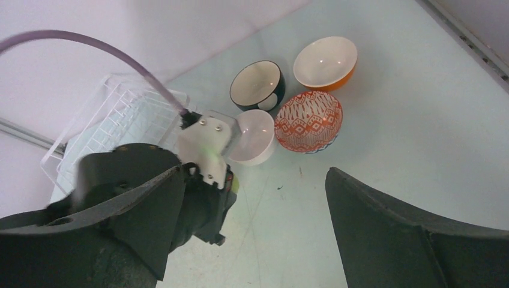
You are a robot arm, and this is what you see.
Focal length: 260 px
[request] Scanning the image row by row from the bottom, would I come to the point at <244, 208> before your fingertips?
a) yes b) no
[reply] a)
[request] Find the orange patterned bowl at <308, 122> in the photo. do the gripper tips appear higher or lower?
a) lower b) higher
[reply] a)
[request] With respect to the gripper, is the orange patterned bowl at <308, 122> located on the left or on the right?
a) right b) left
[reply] a)
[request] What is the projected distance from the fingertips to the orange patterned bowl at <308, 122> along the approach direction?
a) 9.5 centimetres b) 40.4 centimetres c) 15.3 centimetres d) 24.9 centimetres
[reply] d)
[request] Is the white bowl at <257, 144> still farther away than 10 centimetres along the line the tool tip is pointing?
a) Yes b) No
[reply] a)
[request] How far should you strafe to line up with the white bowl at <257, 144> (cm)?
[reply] 0.3 centimetres right
